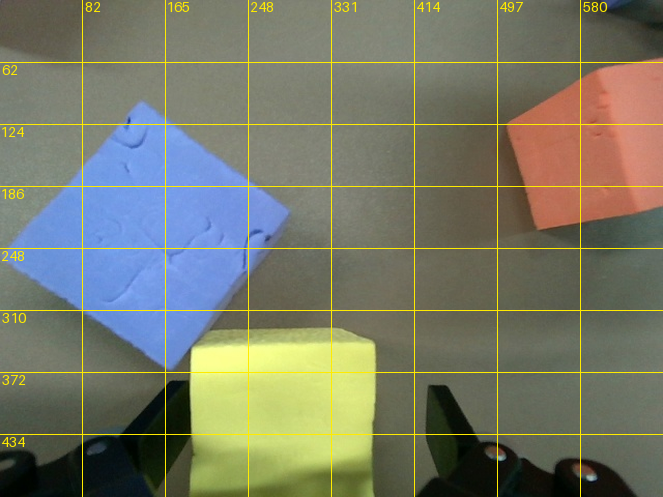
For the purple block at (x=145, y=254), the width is 58mm.
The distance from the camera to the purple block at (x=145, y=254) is 119mm.
